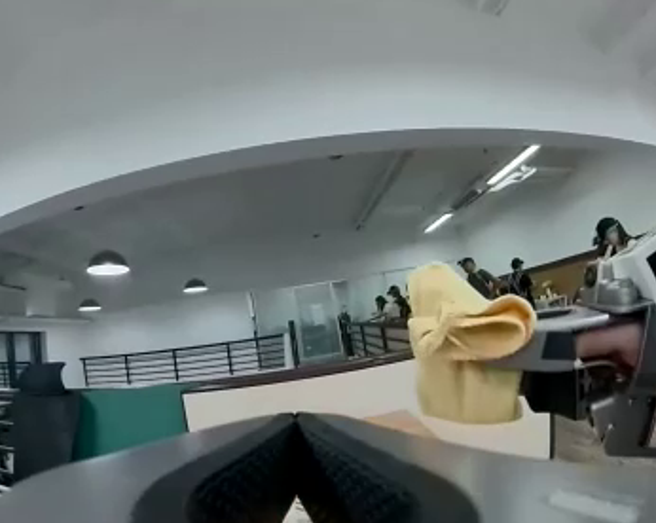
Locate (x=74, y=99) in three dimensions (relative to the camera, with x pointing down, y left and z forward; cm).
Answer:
(-120.1, 176.3, 145.9)

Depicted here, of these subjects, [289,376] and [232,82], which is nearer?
[289,376]

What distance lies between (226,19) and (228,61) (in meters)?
0.425

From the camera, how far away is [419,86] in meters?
1.816

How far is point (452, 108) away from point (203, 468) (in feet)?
7.563

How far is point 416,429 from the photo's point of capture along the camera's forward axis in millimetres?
912

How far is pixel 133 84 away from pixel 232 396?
205.9 centimetres

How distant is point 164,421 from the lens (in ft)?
3.559

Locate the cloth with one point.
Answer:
(467, 342)

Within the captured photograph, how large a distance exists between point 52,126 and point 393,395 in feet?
8.892

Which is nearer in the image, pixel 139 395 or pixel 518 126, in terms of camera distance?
pixel 139 395

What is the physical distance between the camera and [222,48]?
1.644 meters

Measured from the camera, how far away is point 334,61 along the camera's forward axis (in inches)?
68.25

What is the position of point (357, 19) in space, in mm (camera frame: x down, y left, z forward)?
(-1775, -244, 1776)

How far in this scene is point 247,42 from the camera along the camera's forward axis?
1.668 m

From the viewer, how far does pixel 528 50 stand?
78.99 inches

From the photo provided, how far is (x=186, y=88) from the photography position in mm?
1574
